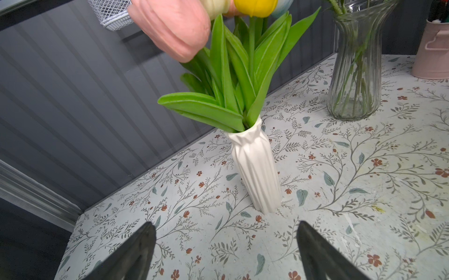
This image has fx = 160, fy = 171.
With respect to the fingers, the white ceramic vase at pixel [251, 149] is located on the right.
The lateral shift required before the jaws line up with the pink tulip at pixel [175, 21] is 3 cm left.
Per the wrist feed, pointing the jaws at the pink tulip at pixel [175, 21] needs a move up.
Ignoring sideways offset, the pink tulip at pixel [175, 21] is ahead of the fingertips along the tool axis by 5 cm.
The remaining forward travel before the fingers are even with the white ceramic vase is 12 cm.
